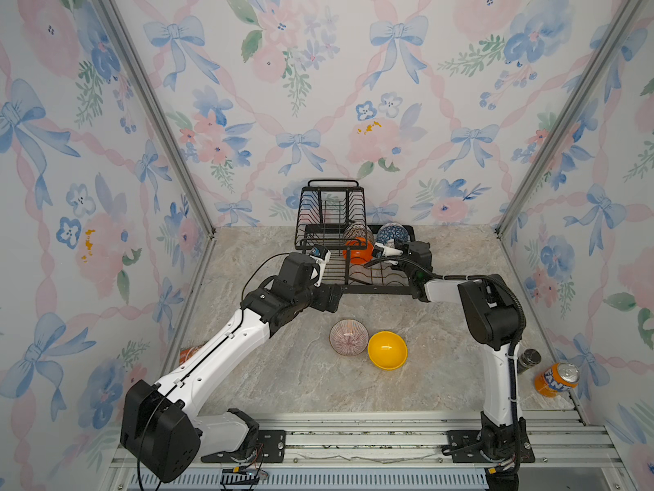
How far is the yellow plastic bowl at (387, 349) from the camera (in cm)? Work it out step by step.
Physical size ≈ 11.5 cm
Opposite edges: (367, 349), (407, 349)
Size in pixels = 407 − 367 = 40 px
Focal length ≈ 310 px
Distance from the camera = focal length × physical size / size in pixels = 310 × 11.5 / 40 = 89.1 cm
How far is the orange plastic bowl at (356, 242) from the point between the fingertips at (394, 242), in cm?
26.6
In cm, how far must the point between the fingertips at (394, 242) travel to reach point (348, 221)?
19.0
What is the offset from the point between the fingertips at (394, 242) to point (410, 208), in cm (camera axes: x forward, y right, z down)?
14.1, 8.8, -13.9
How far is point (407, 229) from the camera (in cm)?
111.3
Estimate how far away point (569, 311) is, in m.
0.91
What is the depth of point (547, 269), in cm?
100.6
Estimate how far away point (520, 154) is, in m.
1.02
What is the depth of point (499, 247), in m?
1.18
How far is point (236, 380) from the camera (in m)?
0.86
